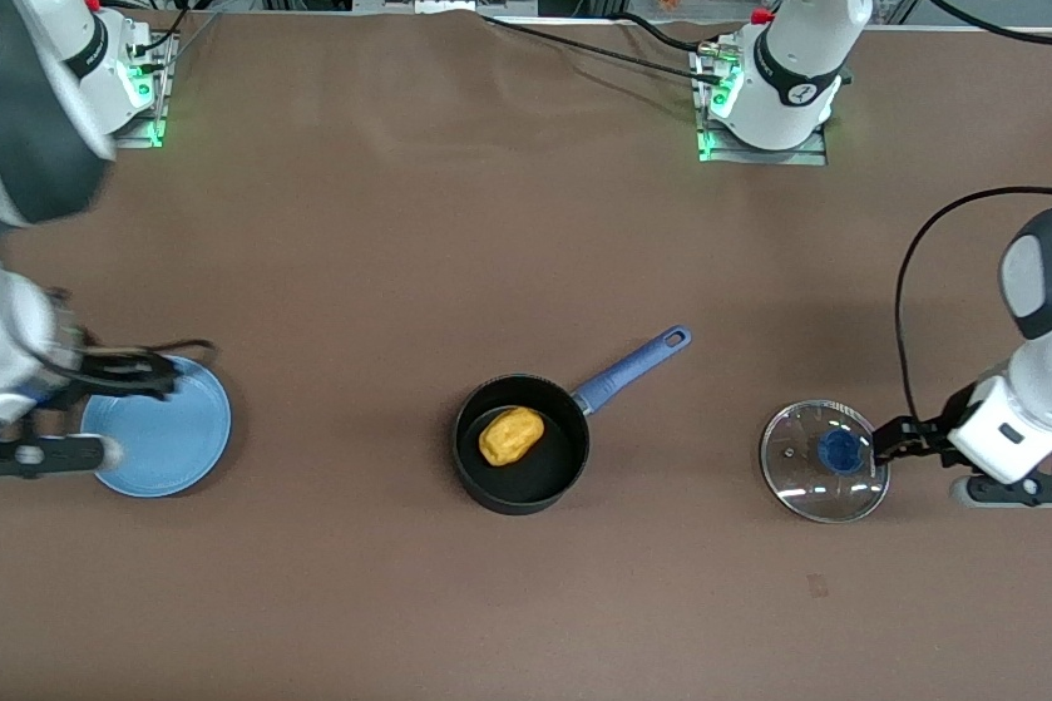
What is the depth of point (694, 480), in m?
1.081
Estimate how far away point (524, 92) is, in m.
1.262
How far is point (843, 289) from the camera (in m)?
1.178
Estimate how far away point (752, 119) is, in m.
1.217
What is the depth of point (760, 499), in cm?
107.6
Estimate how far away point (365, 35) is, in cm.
130.7
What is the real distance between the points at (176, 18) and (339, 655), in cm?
103.6
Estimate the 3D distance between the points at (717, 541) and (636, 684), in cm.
21.3
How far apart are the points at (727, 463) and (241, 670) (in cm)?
68.4
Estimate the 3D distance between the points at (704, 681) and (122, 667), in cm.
71.7
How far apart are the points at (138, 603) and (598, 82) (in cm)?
102.8
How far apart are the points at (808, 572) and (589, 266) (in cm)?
50.8
